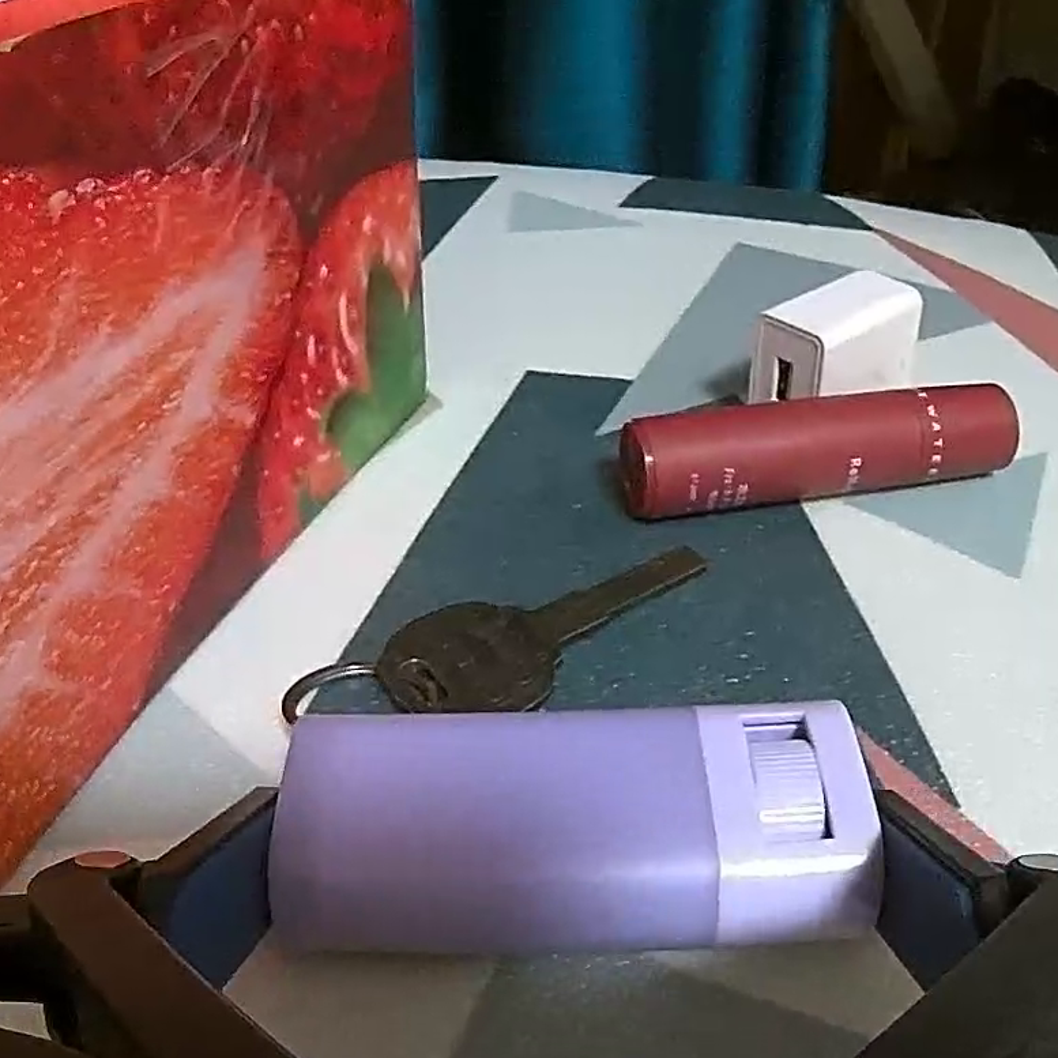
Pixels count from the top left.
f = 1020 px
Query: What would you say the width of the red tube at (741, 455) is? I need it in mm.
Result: I'd say 23 millimeters.
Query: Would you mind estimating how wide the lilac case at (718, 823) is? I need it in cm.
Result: 3.0 centimeters wide.
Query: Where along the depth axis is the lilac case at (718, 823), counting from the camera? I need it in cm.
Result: Approximately 11.7 centimeters.
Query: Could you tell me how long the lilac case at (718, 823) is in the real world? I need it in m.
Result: I'd say 0.073 meters.
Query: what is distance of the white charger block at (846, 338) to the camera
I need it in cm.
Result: Estimated at 24.6 centimeters.
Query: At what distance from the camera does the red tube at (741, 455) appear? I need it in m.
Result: Maybe 0.229 meters.
